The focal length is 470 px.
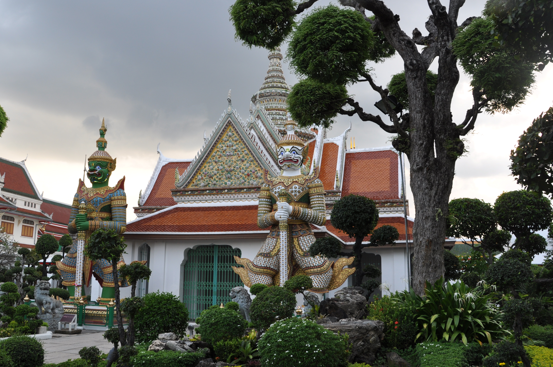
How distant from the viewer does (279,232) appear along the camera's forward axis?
1087 cm

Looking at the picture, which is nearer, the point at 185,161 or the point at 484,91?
the point at 484,91

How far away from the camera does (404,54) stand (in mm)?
8776

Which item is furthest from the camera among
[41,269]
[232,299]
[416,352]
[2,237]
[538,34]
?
[2,237]

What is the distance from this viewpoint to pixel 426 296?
7587 millimetres

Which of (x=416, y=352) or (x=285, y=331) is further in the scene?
(x=416, y=352)

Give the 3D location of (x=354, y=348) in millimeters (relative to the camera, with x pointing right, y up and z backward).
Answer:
(1086, -2292, -6560)

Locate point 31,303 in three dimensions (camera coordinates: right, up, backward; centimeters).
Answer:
(-704, -346, -1323)

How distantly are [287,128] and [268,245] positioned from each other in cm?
385

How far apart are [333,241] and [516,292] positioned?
3.82 metres

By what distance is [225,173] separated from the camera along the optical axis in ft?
49.4

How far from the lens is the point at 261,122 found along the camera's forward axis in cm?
1863

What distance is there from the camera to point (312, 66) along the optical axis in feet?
27.4

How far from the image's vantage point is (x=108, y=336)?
18.7 ft

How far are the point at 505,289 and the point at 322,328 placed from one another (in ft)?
10.9

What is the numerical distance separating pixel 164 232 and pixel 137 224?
4.16ft

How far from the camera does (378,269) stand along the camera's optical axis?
11998 millimetres

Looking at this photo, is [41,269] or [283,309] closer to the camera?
[283,309]

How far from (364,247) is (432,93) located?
12.7 ft

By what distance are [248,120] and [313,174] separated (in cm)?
741

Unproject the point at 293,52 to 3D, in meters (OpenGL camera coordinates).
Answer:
(0.31, 2.45, -8.80)

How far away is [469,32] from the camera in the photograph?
7674mm

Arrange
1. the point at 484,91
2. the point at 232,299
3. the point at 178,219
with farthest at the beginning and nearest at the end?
the point at 178,219, the point at 232,299, the point at 484,91
